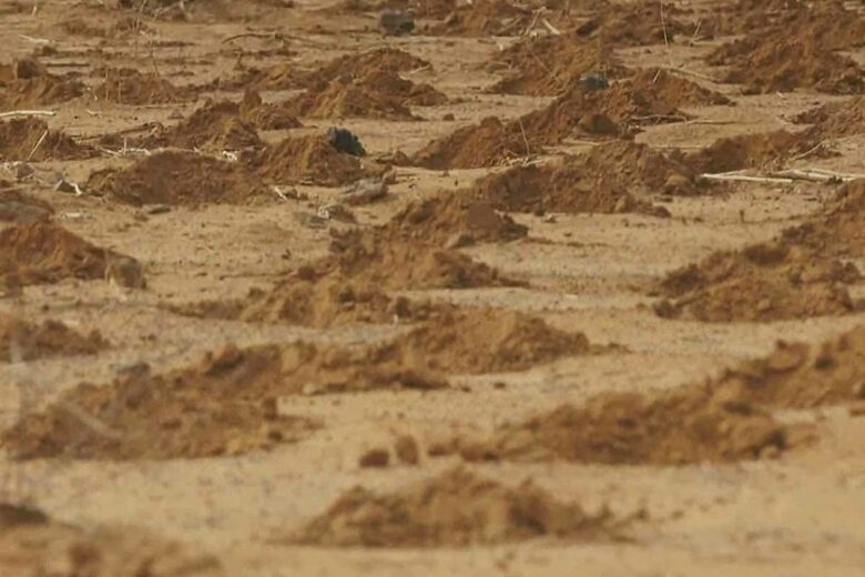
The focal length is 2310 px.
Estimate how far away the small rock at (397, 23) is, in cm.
1965.6
